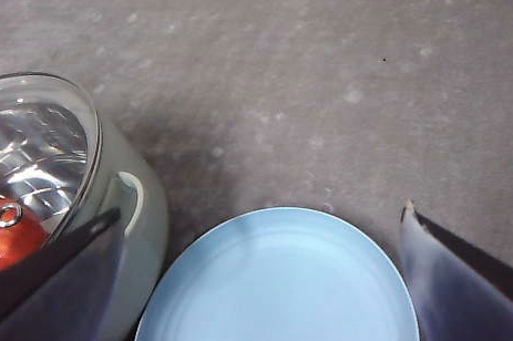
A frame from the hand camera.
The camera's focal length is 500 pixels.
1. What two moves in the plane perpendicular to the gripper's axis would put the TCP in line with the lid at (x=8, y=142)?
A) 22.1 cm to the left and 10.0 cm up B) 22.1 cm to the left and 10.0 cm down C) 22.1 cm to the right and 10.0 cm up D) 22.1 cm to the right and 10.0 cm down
B
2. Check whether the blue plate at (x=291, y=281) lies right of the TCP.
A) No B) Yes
B
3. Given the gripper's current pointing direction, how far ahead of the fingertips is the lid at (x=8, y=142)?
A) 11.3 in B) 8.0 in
A
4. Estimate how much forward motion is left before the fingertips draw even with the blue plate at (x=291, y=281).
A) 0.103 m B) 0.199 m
B
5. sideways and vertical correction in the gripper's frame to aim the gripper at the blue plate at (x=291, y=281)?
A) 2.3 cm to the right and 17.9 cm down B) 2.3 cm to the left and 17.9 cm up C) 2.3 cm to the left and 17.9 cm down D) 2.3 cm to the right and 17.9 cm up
A
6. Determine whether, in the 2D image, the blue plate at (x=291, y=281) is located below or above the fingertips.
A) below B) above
A
